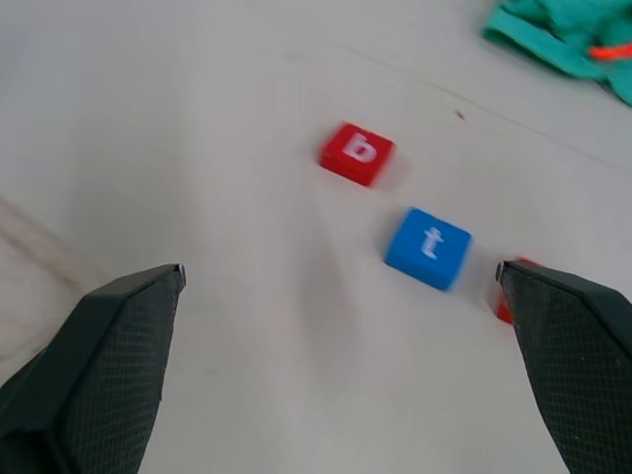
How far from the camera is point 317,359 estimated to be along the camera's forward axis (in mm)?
165

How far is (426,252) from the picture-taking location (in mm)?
190

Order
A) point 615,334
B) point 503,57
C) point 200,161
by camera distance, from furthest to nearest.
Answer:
point 503,57 → point 200,161 → point 615,334

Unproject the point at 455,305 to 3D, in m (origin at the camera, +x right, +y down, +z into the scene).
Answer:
(0.057, 0.028, 0.185)

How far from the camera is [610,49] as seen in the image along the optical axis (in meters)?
0.311

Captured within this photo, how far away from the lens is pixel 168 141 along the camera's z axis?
228 mm

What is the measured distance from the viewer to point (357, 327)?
0.175 meters

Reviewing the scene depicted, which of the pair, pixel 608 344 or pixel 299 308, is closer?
pixel 608 344

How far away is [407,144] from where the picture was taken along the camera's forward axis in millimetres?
246

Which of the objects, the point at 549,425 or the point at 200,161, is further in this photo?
the point at 200,161

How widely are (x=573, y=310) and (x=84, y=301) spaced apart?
0.080 m

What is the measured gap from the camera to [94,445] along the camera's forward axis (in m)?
0.062

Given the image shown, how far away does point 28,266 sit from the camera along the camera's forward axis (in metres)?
0.173

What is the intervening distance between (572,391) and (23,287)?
17.6 cm

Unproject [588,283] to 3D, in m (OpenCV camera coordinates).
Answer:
(0.048, 0.008, 0.079)

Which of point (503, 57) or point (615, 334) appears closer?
point (615, 334)

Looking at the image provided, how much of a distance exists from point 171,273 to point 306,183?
0.421ft

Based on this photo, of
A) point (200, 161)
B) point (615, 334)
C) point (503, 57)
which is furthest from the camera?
point (503, 57)

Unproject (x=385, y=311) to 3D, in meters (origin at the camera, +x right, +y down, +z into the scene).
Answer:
(0.028, 0.029, 0.181)

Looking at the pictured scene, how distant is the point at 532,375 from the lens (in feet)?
0.291

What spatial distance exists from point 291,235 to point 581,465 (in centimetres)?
14.3

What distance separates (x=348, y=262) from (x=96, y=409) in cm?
13.9

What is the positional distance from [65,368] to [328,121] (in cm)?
21.1
